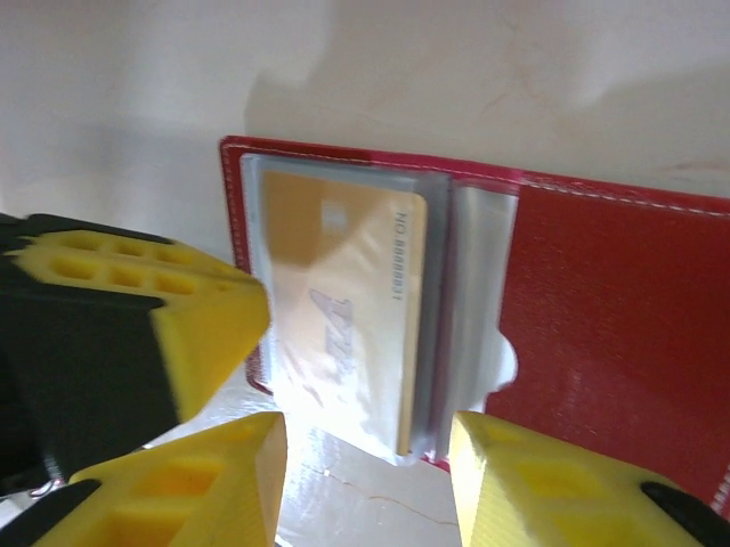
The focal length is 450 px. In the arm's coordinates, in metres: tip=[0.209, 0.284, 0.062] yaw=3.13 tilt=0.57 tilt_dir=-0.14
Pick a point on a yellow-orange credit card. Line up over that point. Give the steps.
Yellow-orange credit card: pixel (346, 242)
Spot straight below the gripper: (449, 343)
Offset right in the picture ~ -0.030 m
Offset up in the picture ~ 0.027 m
Picture right, in the arm's axes = (cos(yaw), sin(yaw)) = (cos(3.13), sin(3.13)) = (-1.000, 0.012)
Picture up, in the arm's axes = (-sin(yaw), cos(yaw)) = (-0.012, -1.000)
Move = offset right * picture right + offset up * picture up = -0.030 * (-1.000, 0.012) + 0.027 * (-0.012, -1.000) = (0.030, -0.027) m
Goal = tip + move = (0.209, 0.284) + (0.030, -0.027) = (0.239, 0.257) m
Distance to move = sqrt(0.030**2 + (-0.027)**2) = 0.040 m
Lined up before the move (within 0.02 m)? 0.040 >= 0.02, so no
